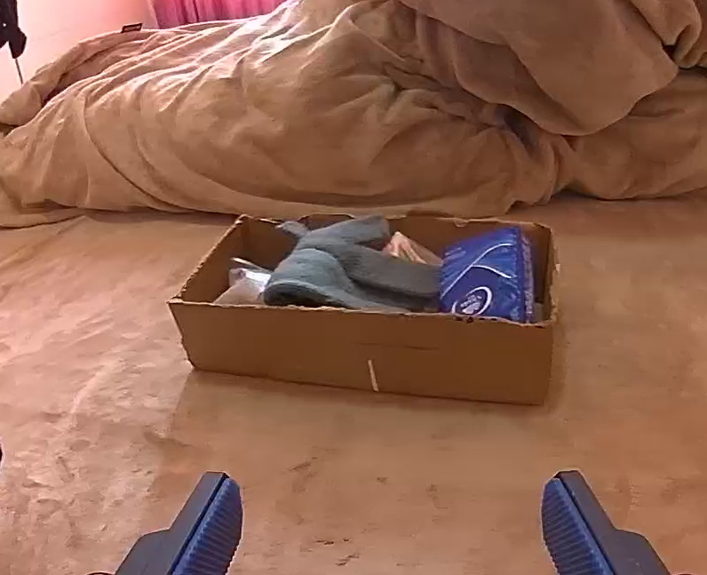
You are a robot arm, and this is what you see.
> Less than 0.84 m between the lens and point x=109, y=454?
yes
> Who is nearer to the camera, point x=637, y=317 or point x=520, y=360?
point x=520, y=360
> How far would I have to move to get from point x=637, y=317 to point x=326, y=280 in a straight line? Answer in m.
approximately 0.233 m
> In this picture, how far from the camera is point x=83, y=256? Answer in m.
approximately 0.631 m
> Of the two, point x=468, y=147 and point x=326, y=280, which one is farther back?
point x=468, y=147
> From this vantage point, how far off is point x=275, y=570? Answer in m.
approximately 0.264 m
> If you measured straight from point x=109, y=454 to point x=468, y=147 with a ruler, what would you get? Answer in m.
approximately 0.438 m
